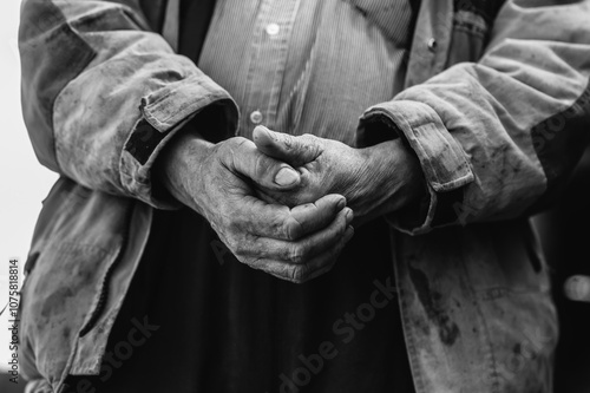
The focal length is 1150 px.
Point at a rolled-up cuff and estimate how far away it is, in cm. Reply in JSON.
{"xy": [168, 126], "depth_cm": 90.8}
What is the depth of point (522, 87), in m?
0.955
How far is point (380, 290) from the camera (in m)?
0.979
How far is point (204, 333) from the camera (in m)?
0.971
